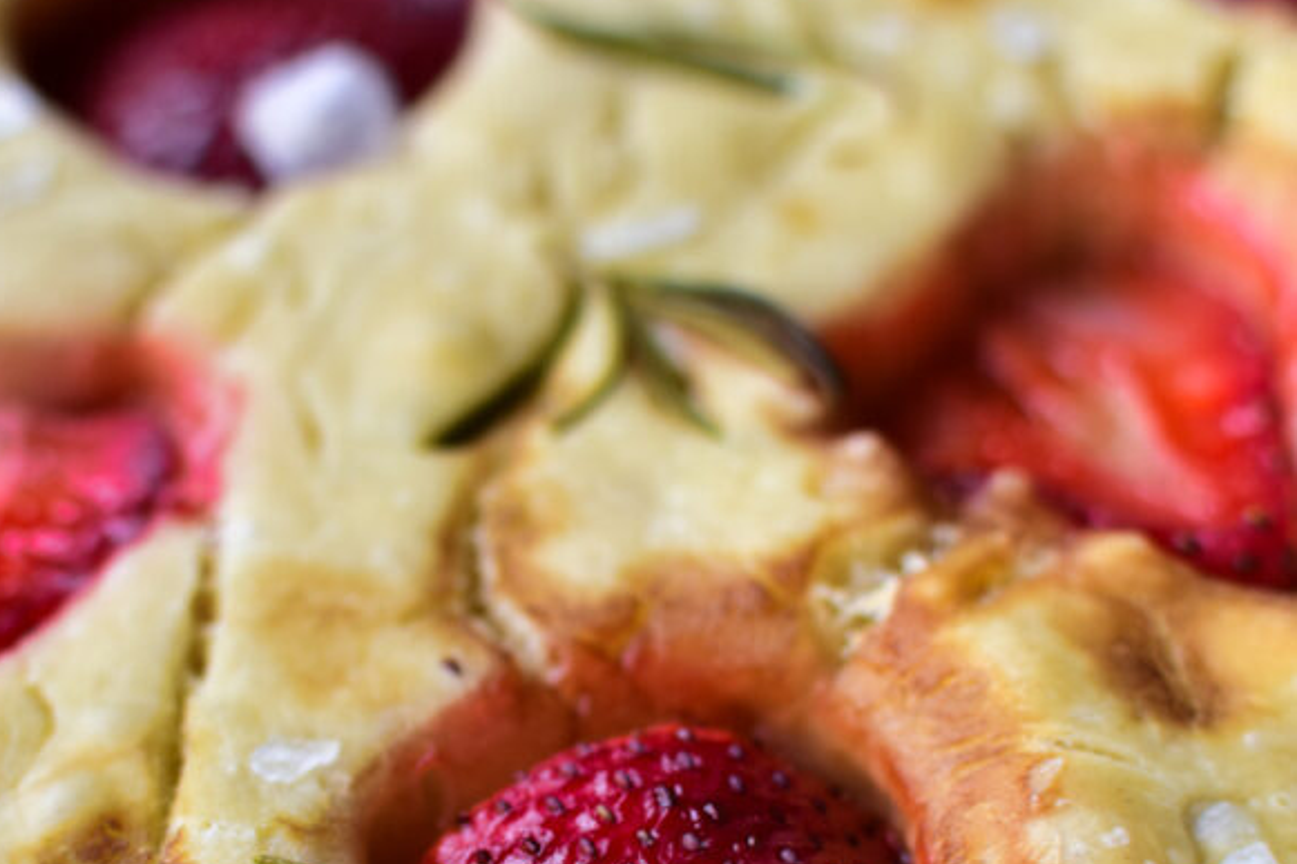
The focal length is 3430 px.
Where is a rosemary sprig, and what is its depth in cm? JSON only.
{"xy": [648, 351], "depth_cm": 19.6}
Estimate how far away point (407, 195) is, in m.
0.207
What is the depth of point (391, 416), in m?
0.194
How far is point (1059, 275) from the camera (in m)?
0.214
